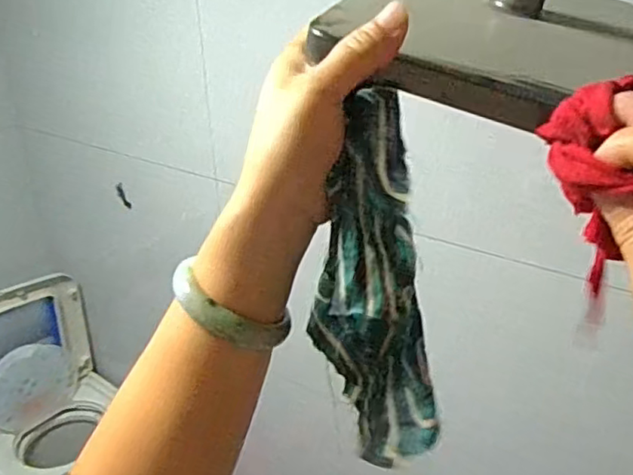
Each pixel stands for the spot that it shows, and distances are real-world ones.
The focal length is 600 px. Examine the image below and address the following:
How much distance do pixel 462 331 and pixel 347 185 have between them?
6.024ft

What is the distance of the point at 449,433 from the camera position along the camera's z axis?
2.13m

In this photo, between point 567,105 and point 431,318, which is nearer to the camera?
point 567,105

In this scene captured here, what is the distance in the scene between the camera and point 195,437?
1.123 ft

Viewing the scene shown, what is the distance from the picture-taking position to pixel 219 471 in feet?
1.20

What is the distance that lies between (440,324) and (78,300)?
1.16 m

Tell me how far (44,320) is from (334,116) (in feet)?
5.35

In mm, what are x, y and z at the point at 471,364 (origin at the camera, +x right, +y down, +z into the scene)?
(537, 439, 2124)

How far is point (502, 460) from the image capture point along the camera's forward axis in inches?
80.08

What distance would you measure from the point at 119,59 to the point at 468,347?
145.8cm

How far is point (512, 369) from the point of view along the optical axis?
2048mm

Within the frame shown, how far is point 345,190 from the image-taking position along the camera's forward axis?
1.029ft

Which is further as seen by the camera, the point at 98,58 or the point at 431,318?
the point at 431,318

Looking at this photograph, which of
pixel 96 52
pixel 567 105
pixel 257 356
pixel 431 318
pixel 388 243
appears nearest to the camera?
pixel 567 105

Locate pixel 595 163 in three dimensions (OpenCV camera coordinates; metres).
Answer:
(0.120, -0.032, 0.262)

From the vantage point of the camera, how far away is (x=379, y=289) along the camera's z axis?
0.992 ft

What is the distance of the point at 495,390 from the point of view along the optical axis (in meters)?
2.09

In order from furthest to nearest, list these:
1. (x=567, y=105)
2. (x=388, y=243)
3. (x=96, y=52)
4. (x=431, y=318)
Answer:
(x=431, y=318) > (x=96, y=52) > (x=388, y=243) > (x=567, y=105)

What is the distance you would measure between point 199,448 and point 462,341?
1.84 meters

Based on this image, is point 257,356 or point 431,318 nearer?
point 257,356

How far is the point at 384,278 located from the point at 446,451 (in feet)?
6.56

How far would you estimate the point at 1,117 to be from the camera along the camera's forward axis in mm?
1395

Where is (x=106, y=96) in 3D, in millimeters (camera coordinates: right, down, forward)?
(-575, -386, 1610)
